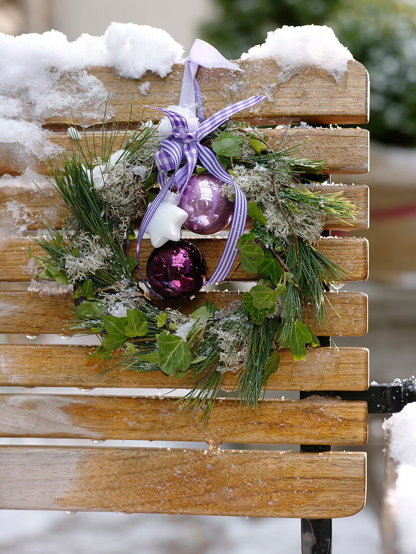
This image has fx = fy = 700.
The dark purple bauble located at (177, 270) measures 58 millimeters across.
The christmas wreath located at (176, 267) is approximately 324 millimeters in width.
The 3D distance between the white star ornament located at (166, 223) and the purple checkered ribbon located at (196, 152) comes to 81 millimeters.
